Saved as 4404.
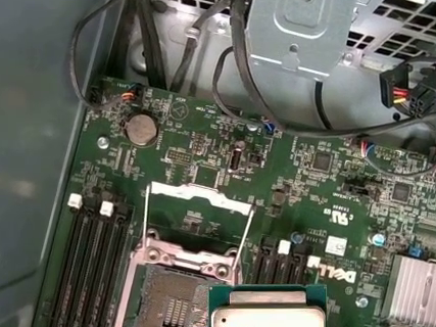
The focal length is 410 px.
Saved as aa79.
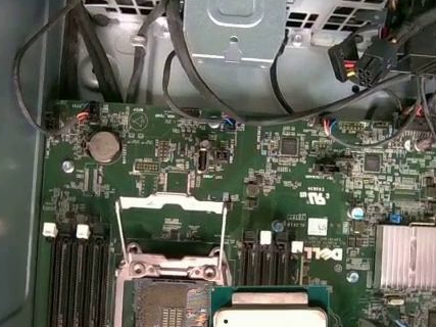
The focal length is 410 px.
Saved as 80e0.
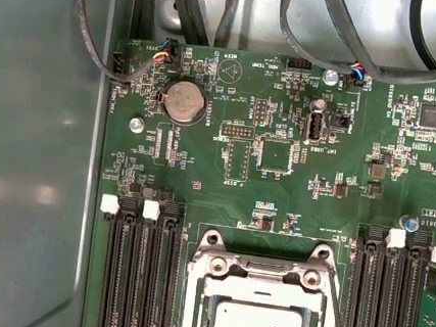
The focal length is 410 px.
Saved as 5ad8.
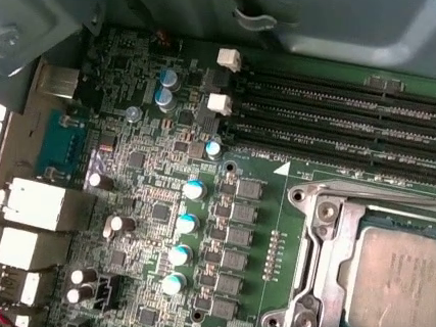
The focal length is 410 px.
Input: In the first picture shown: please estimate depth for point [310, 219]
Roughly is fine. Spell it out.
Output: Twenty-seven centimetres.
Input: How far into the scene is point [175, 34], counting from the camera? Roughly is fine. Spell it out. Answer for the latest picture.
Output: Nineteen centimetres.
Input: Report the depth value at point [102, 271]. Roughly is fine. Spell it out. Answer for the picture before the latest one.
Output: Twenty-one centimetres.
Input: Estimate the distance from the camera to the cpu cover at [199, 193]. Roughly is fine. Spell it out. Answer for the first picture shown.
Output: Twenty-seven centimetres.
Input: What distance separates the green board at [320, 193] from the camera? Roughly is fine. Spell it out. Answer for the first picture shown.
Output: Twenty-seven centimetres.
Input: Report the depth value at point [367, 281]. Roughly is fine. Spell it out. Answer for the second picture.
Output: Twenty-seven centimetres.
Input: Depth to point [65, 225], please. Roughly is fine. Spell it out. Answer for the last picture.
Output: Seventeen centimetres.
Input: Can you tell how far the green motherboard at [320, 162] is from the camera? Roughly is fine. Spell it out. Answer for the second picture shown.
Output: Twenty-seven centimetres.
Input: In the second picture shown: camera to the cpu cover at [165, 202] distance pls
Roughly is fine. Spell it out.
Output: Twenty-seven centimetres.
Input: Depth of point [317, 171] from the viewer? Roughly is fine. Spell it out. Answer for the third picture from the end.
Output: Twenty-seven centimetres.
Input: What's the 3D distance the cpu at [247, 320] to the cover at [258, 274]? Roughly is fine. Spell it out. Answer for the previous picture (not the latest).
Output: Two centimetres.
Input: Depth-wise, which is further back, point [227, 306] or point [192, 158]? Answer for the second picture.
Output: Point [192, 158].
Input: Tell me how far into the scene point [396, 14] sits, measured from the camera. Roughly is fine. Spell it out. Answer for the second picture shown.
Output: Twenty centimetres.
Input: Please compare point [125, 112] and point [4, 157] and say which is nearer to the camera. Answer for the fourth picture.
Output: Point [4, 157].
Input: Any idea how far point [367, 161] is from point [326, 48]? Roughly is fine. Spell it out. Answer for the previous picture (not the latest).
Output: Six centimetres.
